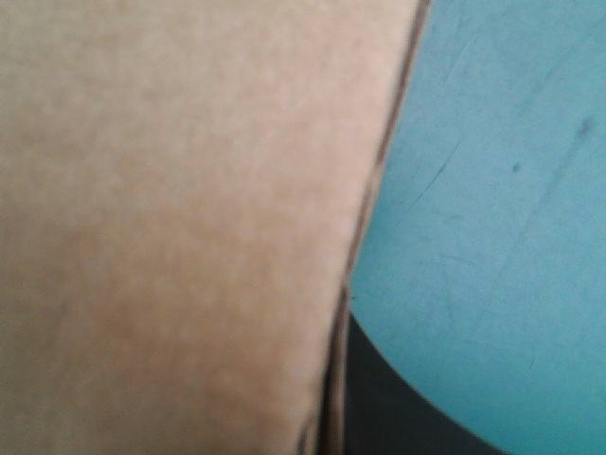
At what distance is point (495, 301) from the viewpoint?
0.237 m

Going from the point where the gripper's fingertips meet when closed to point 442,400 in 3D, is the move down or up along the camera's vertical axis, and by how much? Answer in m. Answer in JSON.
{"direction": "down", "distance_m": 0.070}

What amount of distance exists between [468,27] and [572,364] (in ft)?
0.576

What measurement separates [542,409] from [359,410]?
0.729 ft

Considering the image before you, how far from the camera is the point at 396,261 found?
23.6cm

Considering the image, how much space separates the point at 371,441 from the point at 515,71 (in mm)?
204

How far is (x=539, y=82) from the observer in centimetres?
22.0

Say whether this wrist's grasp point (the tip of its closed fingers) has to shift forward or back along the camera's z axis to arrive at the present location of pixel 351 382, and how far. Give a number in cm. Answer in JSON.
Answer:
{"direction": "back", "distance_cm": 4.2}

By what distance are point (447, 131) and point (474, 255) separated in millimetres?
63

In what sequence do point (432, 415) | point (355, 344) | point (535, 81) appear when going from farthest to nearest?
1. point (535, 81)
2. point (355, 344)
3. point (432, 415)

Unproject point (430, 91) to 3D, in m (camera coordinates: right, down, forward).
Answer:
(0.061, -0.054, 0.223)

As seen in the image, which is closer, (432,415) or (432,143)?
(432,415)

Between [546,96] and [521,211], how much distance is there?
2.18 inches

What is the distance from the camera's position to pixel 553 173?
0.226 metres

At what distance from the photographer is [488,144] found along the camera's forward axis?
225mm

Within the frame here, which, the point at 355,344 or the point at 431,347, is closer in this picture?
the point at 355,344

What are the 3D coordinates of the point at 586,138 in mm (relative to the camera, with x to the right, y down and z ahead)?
(134, -32, 223)

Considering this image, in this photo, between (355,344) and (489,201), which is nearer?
(355,344)

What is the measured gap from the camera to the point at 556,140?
22.3cm

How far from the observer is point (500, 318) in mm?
238

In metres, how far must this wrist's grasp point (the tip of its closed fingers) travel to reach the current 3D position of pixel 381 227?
0.120

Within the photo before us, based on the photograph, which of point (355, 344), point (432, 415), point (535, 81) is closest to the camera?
point (432, 415)

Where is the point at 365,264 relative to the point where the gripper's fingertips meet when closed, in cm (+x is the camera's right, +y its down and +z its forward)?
(3.1, -0.2, 11.5)

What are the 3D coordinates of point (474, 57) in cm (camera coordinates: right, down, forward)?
(8.0, -6.9, 21.9)

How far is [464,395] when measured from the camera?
24.6 cm

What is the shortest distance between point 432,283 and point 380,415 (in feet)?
0.580

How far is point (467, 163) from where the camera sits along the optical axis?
0.227m
